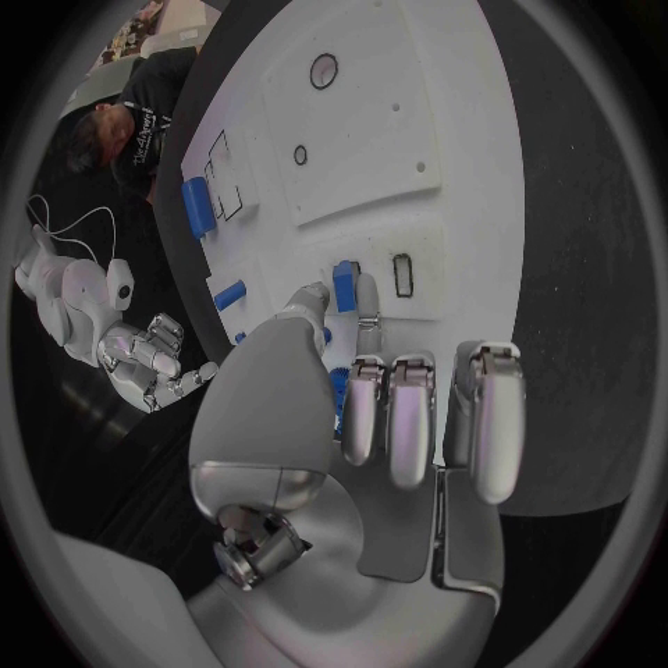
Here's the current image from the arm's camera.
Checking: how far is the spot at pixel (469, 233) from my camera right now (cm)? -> 9.2 cm.
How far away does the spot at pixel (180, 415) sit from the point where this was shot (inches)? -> 35.1 in.
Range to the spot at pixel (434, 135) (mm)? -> 76 mm.
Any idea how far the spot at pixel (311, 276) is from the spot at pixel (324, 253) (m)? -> 0.023 m.
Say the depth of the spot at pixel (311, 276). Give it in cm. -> 15.7 cm.
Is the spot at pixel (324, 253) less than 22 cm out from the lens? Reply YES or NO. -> YES.
